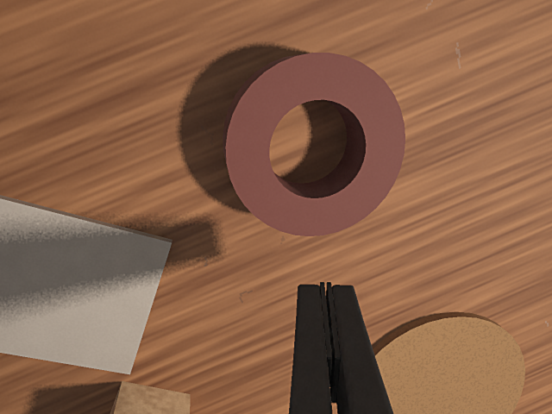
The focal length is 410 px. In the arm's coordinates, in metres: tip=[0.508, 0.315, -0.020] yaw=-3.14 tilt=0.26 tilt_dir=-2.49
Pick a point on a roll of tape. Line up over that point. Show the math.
Roll of tape: pixel (359, 160)
Where the gripper would land: (293, 243)
Error right in the image ≈ 0.019 m
Error up in the image ≈ 0.036 m
Image right, in the arm's axes = (cos(yaw), sin(yaw)) = (cos(-3.14), sin(-3.14)) = (-1.000, -0.002)
Image up, in the arm's axes = (-sin(yaw), cos(yaw)) = (0.002, -1.000)
Move = error right × image right + error up × image up = 0.019 × (-1.000, -0.002) + 0.036 × (0.002, -1.000) = (-0.019, -0.036) m
New position = tip + move = (0.508, 0.315) + (-0.019, -0.036) = (0.489, 0.279) m
Distance to move = √((-0.019)² + (-0.036)²) = 0.041 m
Lined up to begin with (within 0.02 m)? 0.041 ≥ 0.02, so no
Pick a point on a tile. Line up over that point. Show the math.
Tile: pixel (75, 286)
Where the gripper would land: (293, 243)
Error right in the image ≈ -0.081 m
Error up in the image ≈ -0.010 m
Image right, in the arm's axes = (cos(yaw), sin(yaw)) = (cos(-3.14), sin(-3.14)) = (-1.000, -0.002)
Image up, in the arm's axes = (-sin(yaw), cos(yaw)) = (0.002, -1.000)
Move = error right × image right + error up × image up = -0.081 × (-1.000, -0.002) + (-0.010) × (0.002, -1.000) = (0.081, 0.010) m
New position = tip + move = (0.508, 0.315) + (0.081, 0.010) = (0.589, 0.325) m
Distance to move = √(0.081² + 0.010²) = 0.082 m
Lined up to begin with (within 0.02 m)? 0.082 ≥ 0.02, so no
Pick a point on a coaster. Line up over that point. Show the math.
Coaster: pixel (451, 366)
Where the gripper would land: (293, 243)
Error right in the image ≈ 0.076 m
Error up in the image ≈ -0.066 m
Image right, in the arm's axes = (cos(yaw), sin(yaw)) = (cos(-3.14), sin(-3.14)) = (-1.000, -0.002)
Image up, in the arm's axes = (-sin(yaw), cos(yaw)) = (0.002, -1.000)
Move = error right × image right + error up × image up = 0.076 × (-1.000, -0.002) + (-0.066) × (0.002, -1.000) = (-0.076, 0.066) m
New position = tip + move = (0.508, 0.315) + (-0.076, 0.066) = (0.432, 0.381) m
Distance to move = √((-0.076)² + 0.066²) = 0.101 m
Lined up to begin with (within 0.02 m)? 0.101 ≥ 0.02, so no
